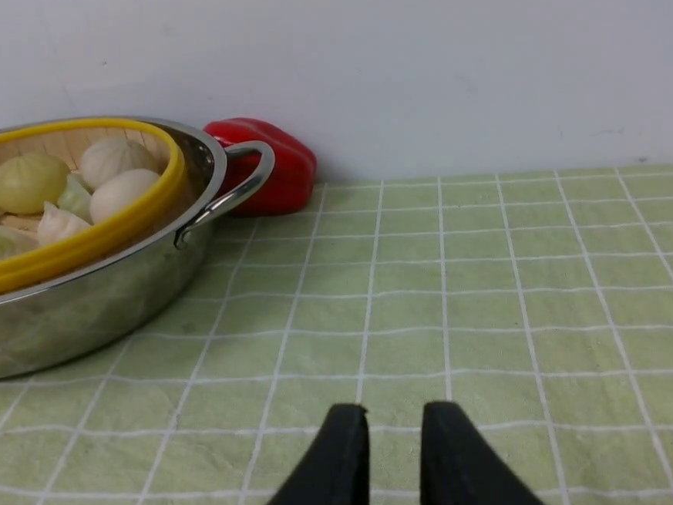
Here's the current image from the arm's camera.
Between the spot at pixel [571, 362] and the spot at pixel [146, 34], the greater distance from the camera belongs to the spot at pixel [146, 34].
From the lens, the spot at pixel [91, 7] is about 54.2 centimetres away.
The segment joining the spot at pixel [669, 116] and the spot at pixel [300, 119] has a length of 29.5 centimetres.
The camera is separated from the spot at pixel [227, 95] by 57.2 centimetres.
